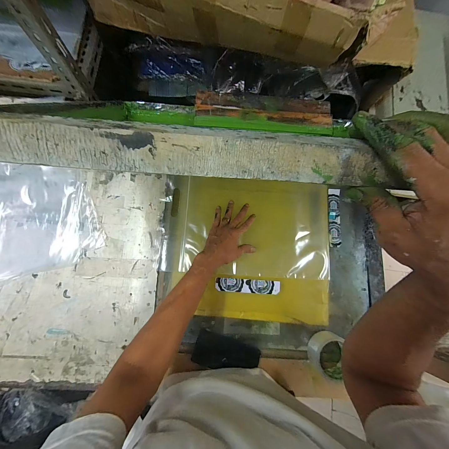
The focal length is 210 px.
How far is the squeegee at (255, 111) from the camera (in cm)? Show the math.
Edges: (194, 107), (332, 118)
Actual size ≈ 33.8 cm
Apparent size = √((332 - 194)² + (118 - 107)²) = 138 px
Distance = focal length · actual size / apparent size = 210 · 33.8 / 138 = 51.4 cm
